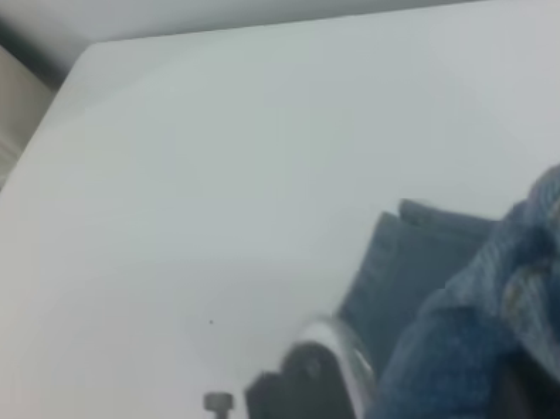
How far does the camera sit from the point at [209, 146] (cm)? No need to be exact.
Roughly 71 centimeters from the viewpoint.
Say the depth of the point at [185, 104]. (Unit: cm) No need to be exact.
Close to 78 centimeters.
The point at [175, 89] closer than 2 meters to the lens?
Yes.
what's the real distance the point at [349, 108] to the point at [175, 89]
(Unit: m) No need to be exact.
0.24 meters or so.
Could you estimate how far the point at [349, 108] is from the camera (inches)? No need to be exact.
Maybe 24 inches.
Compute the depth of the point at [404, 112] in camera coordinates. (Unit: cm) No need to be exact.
About 57 centimeters from the camera.
